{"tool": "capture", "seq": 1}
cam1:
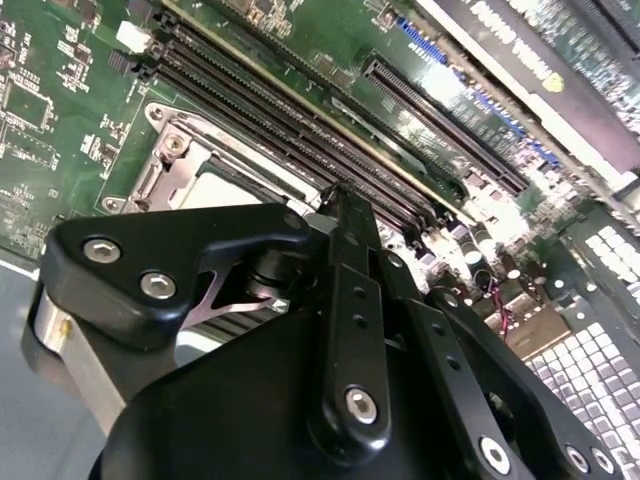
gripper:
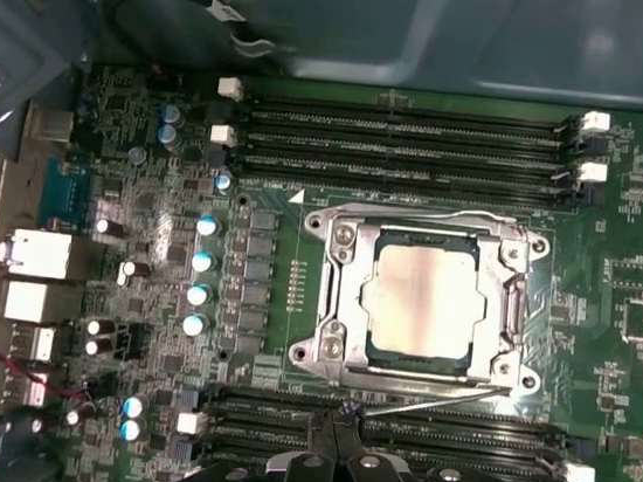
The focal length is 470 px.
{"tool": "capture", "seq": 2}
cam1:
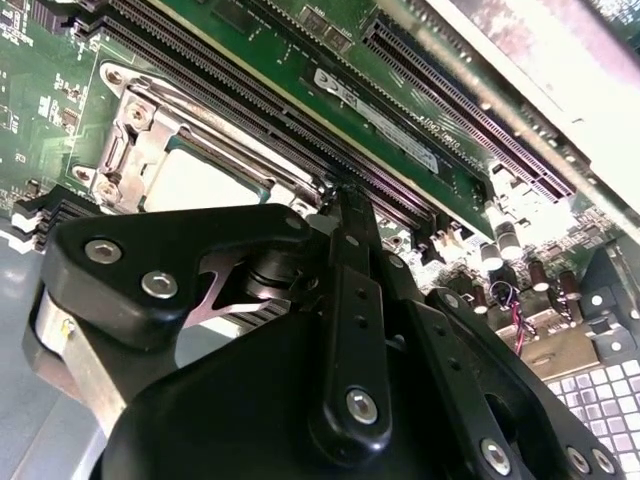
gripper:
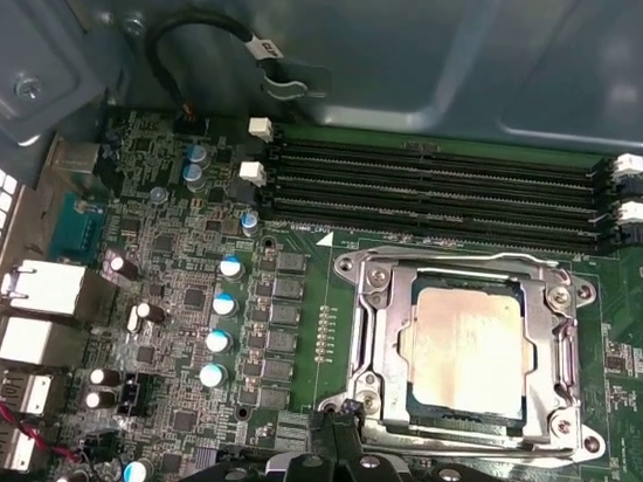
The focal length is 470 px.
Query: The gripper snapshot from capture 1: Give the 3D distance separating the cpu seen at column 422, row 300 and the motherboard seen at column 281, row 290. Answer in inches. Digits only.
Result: 2.3
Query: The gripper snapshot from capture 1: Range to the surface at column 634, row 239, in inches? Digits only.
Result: 7.8
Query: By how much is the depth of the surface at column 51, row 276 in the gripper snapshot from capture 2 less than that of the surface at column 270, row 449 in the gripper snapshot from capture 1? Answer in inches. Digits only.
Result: 1.1
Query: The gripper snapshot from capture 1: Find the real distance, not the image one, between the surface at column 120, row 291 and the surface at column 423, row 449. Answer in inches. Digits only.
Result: 5.7
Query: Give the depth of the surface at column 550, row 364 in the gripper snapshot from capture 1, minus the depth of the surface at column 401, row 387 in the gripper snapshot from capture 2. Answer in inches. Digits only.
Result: 1.0
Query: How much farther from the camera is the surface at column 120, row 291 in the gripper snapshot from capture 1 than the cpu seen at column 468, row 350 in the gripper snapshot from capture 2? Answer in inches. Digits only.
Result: 1.1
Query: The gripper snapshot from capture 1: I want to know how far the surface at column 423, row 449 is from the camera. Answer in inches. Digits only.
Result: 7.3
